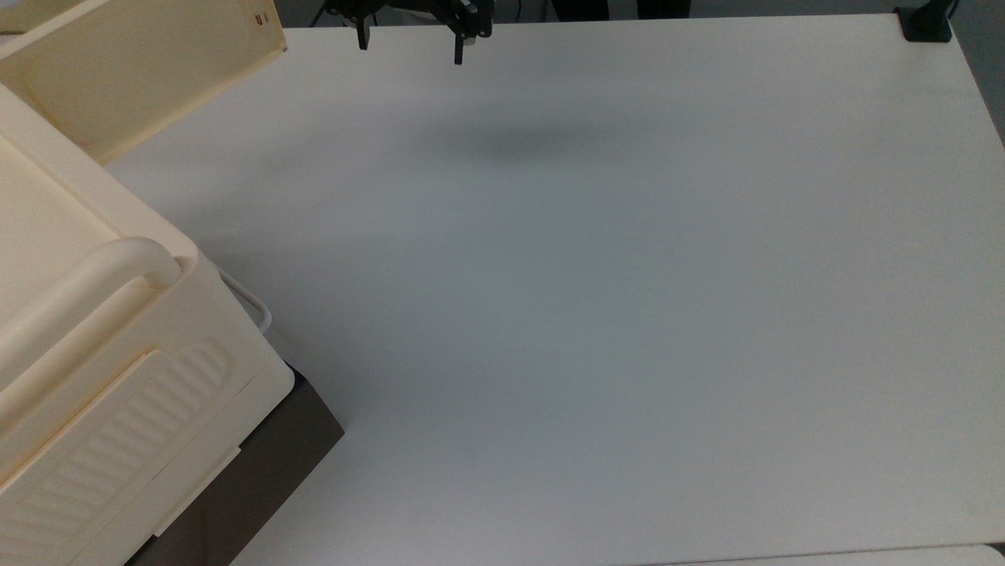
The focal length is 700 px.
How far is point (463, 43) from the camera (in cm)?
67.1
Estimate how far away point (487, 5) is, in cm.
61.7
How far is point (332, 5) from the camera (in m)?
0.637
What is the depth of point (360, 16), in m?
0.644
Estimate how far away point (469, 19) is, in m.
0.651
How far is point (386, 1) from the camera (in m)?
0.618
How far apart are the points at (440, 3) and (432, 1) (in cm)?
1.1
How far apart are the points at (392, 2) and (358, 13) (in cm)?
3.6
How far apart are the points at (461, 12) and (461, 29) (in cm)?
2.0
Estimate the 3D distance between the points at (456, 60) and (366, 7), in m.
0.102
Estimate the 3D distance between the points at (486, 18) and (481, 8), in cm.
1.2
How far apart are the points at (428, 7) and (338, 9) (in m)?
0.086
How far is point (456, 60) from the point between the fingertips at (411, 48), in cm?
4.7
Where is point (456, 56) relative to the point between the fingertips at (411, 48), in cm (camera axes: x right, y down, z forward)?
4.5, 1.2, -1.1
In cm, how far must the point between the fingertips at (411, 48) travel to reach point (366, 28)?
4.9
